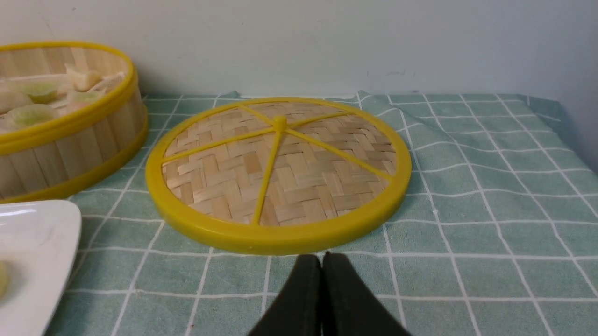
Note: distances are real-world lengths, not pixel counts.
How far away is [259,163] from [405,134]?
0.602ft

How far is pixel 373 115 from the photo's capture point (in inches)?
20.69

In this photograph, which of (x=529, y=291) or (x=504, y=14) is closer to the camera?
(x=529, y=291)

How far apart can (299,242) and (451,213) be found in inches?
5.50

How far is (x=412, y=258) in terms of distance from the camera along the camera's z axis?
0.33m

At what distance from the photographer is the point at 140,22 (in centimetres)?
52.7

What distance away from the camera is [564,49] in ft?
1.77

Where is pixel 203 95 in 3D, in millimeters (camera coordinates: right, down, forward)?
(-144, -110, 582)

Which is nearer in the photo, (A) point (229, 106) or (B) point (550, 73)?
(A) point (229, 106)

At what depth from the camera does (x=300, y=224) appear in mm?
337

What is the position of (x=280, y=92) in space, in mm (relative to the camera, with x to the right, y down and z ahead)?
(-39, -115, 580)

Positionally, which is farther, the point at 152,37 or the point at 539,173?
the point at 152,37

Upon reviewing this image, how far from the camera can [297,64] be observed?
0.56 metres

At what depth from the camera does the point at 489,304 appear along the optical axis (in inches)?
11.51

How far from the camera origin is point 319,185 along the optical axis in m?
0.37

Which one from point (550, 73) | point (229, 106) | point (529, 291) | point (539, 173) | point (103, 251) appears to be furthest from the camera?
point (550, 73)

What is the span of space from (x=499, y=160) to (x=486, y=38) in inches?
7.21

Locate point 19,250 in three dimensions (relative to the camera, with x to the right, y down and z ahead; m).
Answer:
(-0.224, 0.058, 0.329)

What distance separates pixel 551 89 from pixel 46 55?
0.66 metres

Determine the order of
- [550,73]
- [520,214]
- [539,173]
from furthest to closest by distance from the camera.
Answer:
[550,73], [539,173], [520,214]

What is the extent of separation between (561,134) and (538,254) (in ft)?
1.00

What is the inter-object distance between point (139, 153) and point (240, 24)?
7.97 inches

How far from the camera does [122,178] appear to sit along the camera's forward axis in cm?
42.0
